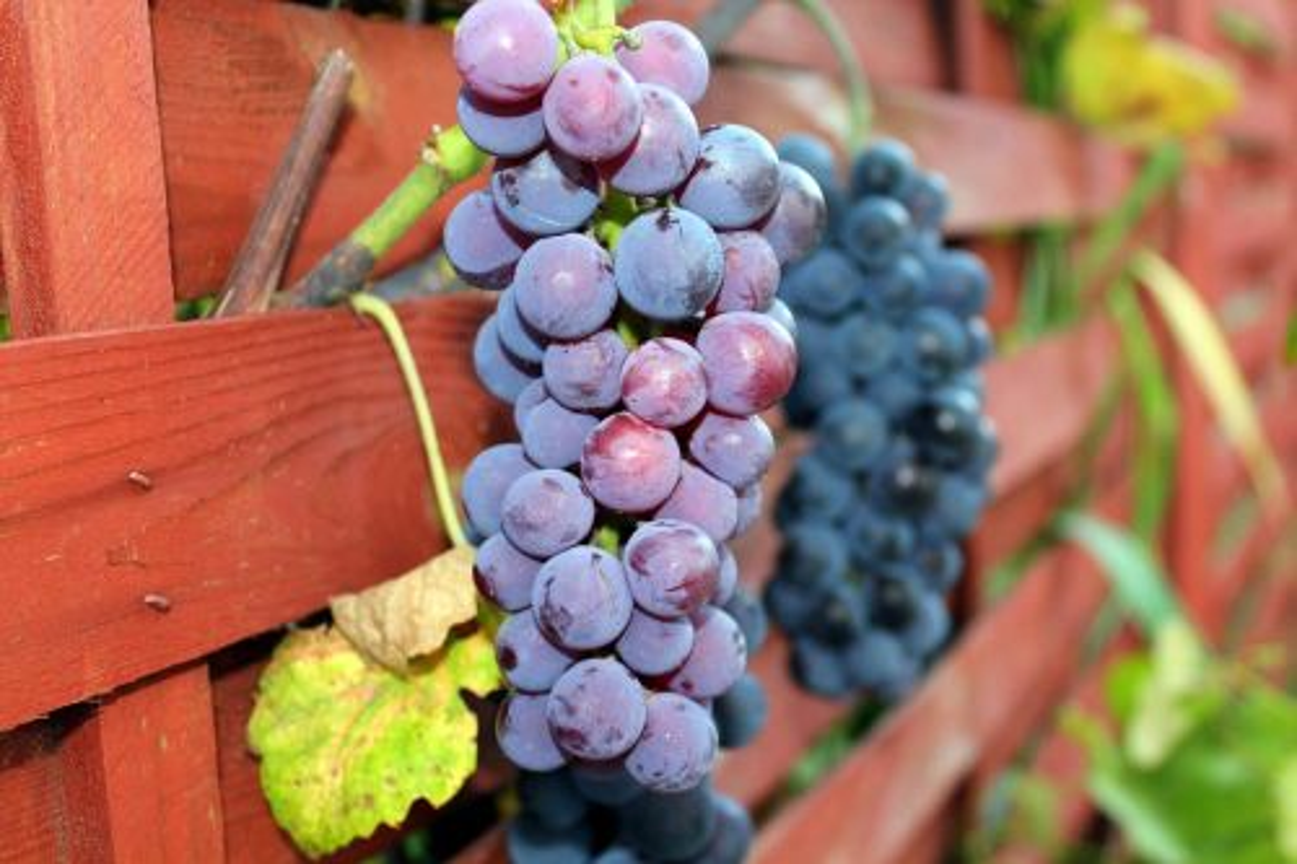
<question>The grape bunch near 880,426 length in millimetres? Answer in a sentence.</question>
<answer>The physical length of the grape bunch near 880,426 comes to roughly 126 mm.</answer>
<question>Quick one: is the grape leaf near 364,735 under 25 mm wide? Answer yes or no.</question>
<answer>no</answer>
<question>Please tell me whether the grape leaf near 364,735 or the grape bunch near 880,426 is farther from the camera. Answer in a sentence.</question>
<answer>In this photo, of the grape leaf near 364,735 and the grape bunch near 880,426, the more distant one is the grape bunch.</answer>
<question>Is the grape stem near 421,411 or is the single purple grape near 667,265 the farther one from the camera? Answer in a sentence.</question>
<answer>Of the grape stem near 421,411 and the single purple grape near 667,265, the one farther from the camera is the grape stem.</answer>
<question>Before I do anything, I need to know how wide the single purple grape near 667,265 is. Report lengths in millimetres. Answer in a sentence.</question>
<answer>Edge to edge, the single purple grape near 667,265 spans 18 mm.</answer>
